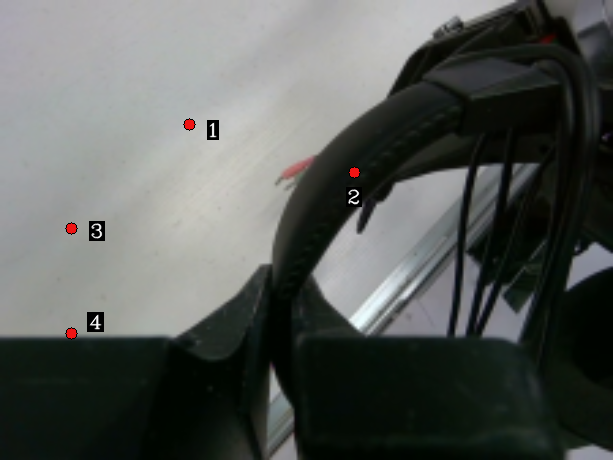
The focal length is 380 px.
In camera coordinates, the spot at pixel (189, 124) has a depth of 40.5 cm.
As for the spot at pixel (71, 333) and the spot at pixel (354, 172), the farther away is the spot at pixel (71, 333).
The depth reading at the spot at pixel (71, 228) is 37.1 cm.
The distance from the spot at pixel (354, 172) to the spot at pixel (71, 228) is 36.7 cm.
